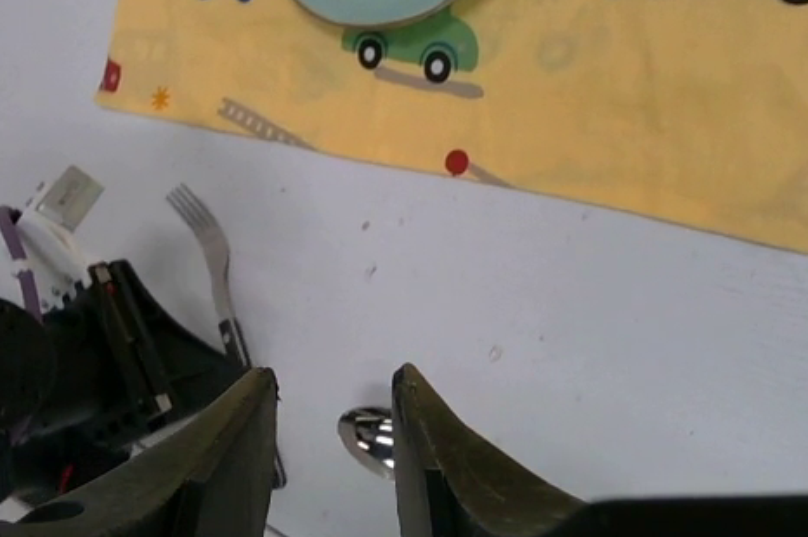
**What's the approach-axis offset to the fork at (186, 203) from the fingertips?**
~28.6 cm.

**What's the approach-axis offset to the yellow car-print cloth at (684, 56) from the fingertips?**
~19.0 cm.

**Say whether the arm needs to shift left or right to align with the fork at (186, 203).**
Left.

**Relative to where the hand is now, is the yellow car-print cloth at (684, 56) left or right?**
Right.

